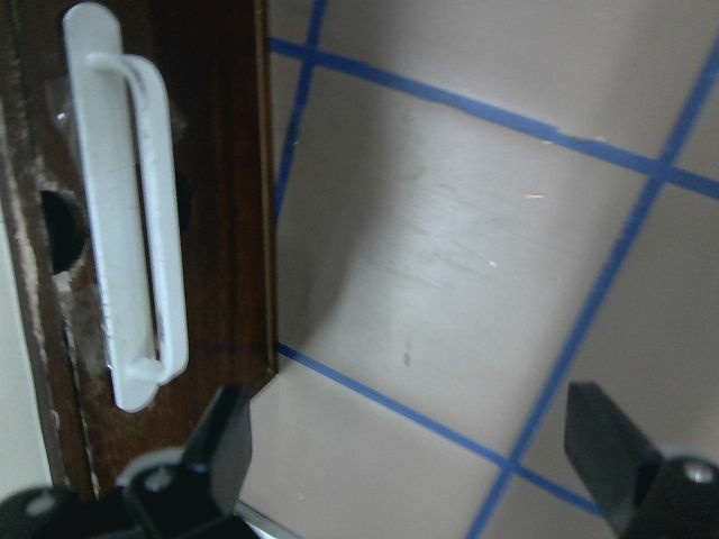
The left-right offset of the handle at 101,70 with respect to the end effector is 13 cm left.
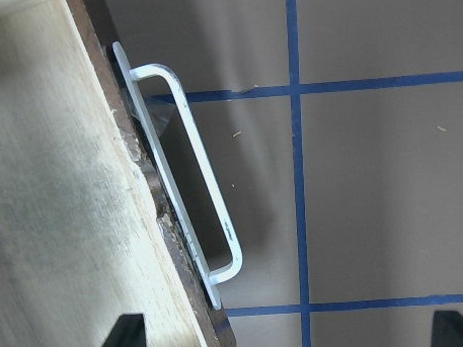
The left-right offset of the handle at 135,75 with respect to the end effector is 9 cm left.
